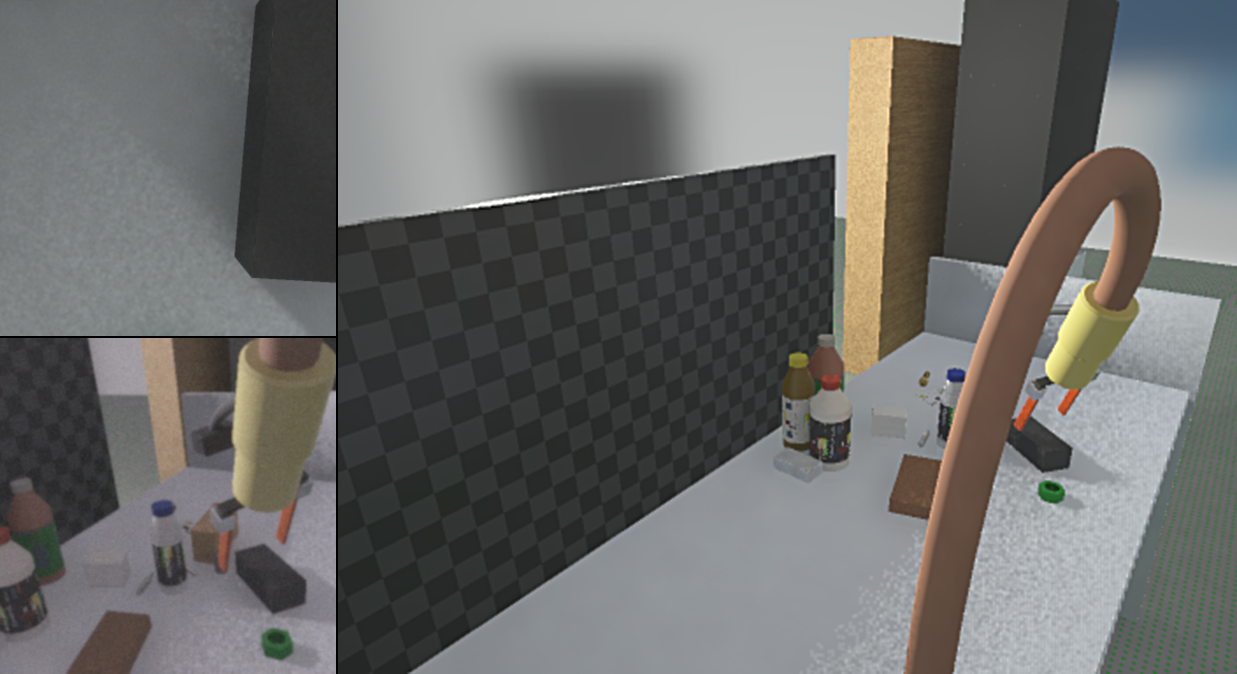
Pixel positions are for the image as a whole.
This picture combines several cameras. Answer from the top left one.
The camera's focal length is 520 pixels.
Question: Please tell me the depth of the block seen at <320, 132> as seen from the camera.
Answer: 7.2 in

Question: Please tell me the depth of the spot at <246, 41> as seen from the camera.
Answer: 8.6 in

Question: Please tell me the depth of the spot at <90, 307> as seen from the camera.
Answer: 8.7 in

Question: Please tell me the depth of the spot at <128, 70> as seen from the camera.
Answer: 8.6 in

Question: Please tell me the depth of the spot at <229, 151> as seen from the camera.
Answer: 8.7 in

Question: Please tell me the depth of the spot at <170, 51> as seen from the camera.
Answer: 8.6 in

